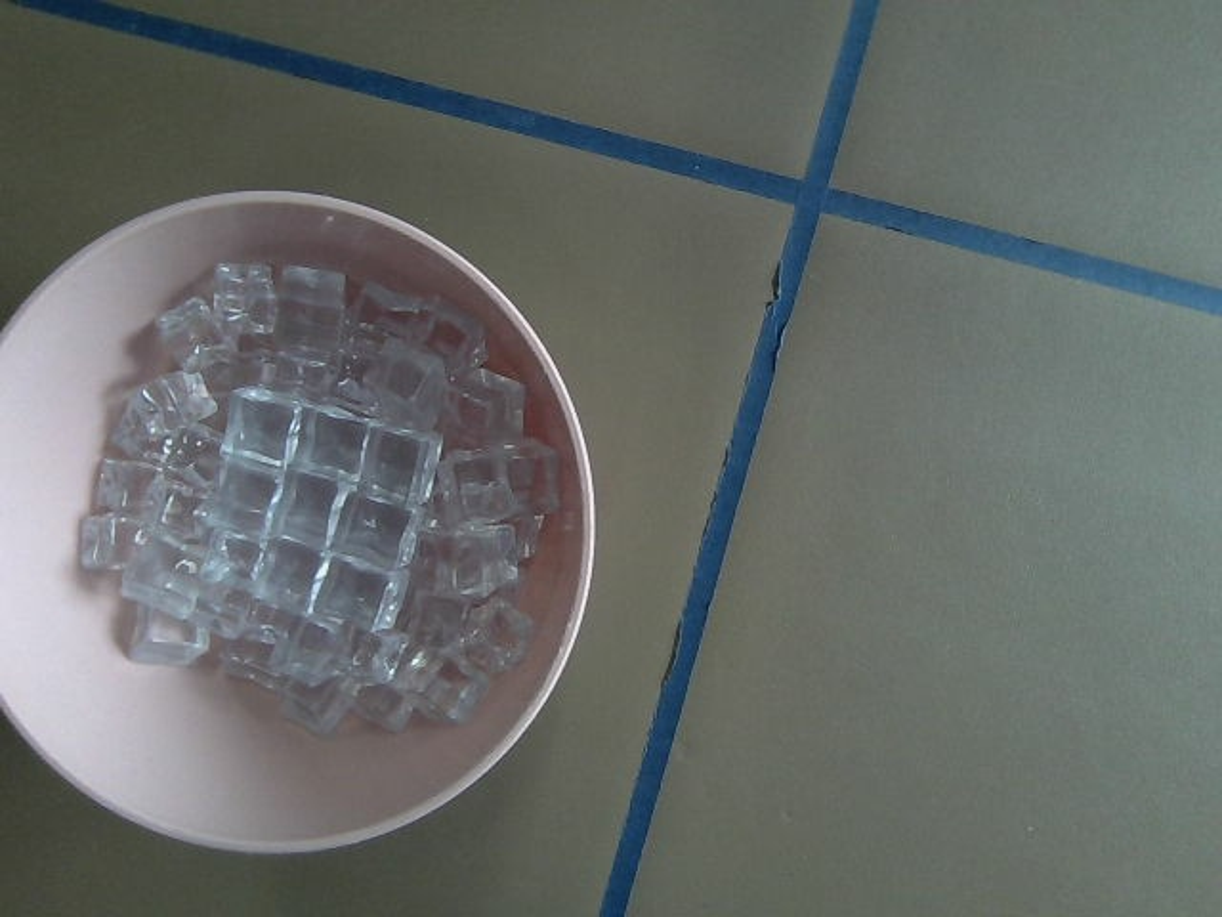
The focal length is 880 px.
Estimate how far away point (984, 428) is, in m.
0.352
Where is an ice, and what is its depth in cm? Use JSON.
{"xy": [163, 640], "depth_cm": 31.9}
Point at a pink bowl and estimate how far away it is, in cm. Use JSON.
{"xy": [184, 749], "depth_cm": 30.6}
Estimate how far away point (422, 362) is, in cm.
31.1
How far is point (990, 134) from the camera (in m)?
0.349
